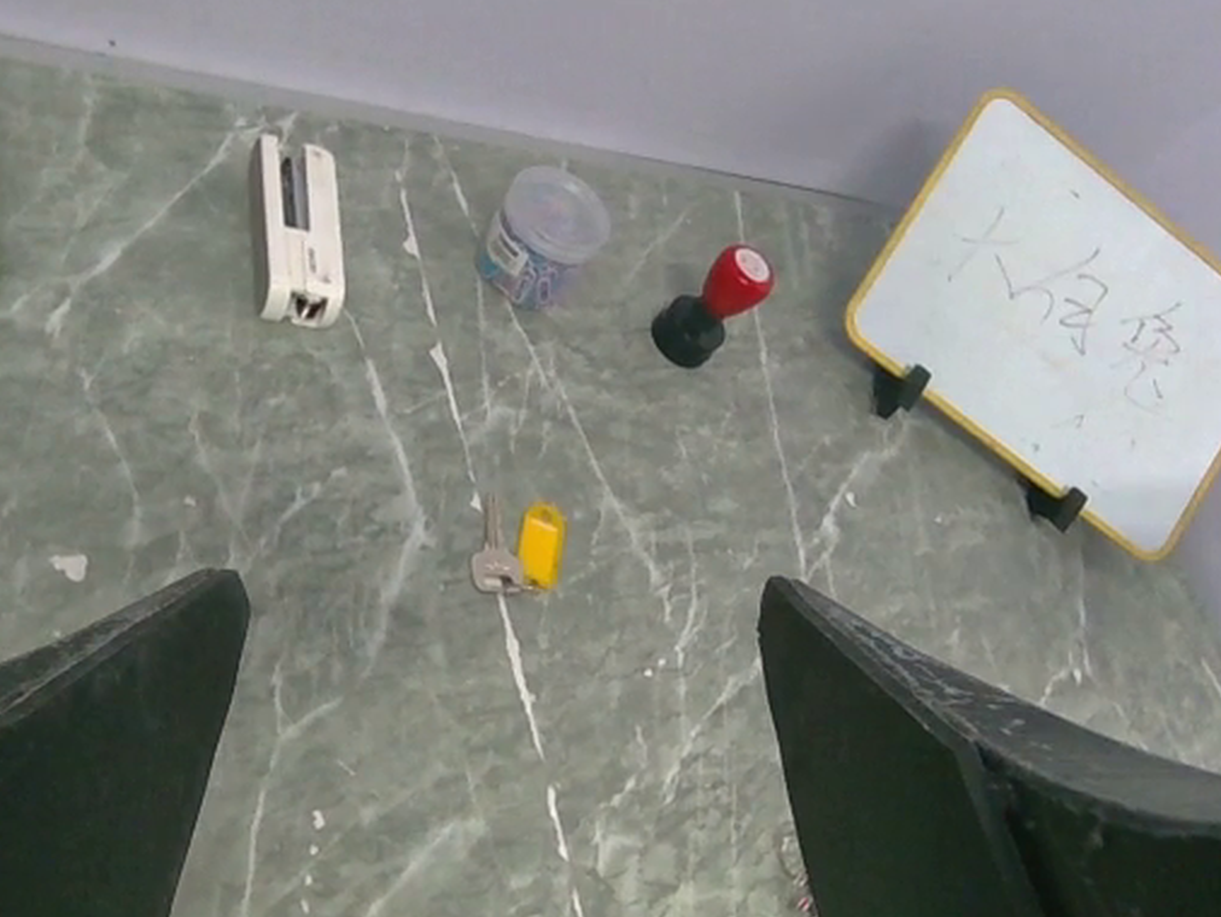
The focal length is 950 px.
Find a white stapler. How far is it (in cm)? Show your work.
Position in the image: (293, 196)
Edges: (252, 233), (338, 227)
Span in pixels = √((338 - 252)² + (233 - 227)²) = 86 px
Physical span ≈ 4.1 cm
Depth = focal length · physical span / span in pixels = 950 · 4.1 / 86 = 45.3 cm
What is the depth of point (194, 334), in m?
0.433
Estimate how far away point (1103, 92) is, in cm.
73.1
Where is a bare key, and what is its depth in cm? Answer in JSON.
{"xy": [493, 568], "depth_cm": 44.5}
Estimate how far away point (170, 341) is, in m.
0.425
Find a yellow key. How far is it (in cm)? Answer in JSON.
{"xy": [541, 544], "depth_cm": 46.2}
